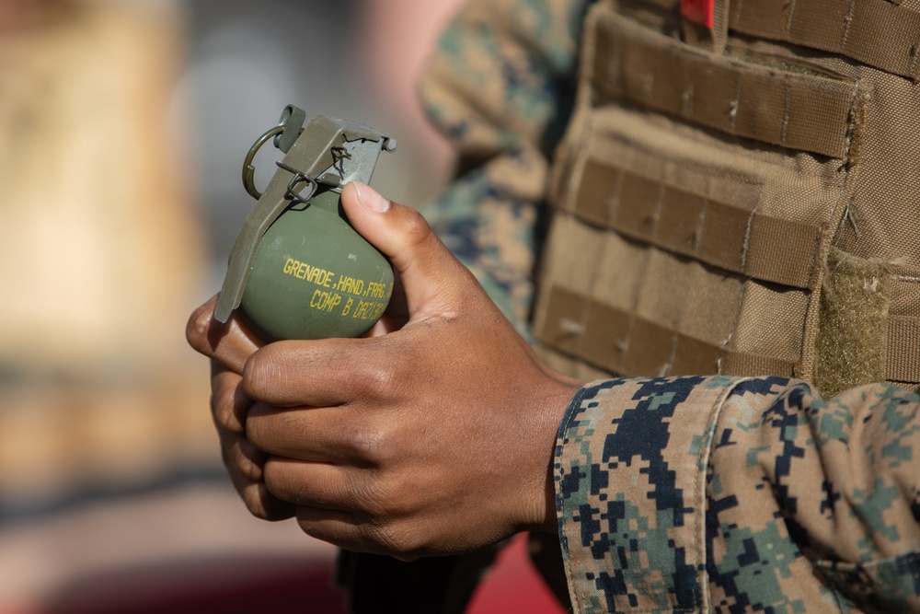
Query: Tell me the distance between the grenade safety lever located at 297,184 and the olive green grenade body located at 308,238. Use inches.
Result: 0.8 inches
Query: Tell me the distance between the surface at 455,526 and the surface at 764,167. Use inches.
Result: 7.3 inches
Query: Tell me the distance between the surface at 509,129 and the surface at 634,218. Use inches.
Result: 5.3 inches
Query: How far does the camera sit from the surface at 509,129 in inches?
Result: 27.5 inches
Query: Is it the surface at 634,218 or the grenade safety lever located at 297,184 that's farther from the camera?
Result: The surface at 634,218
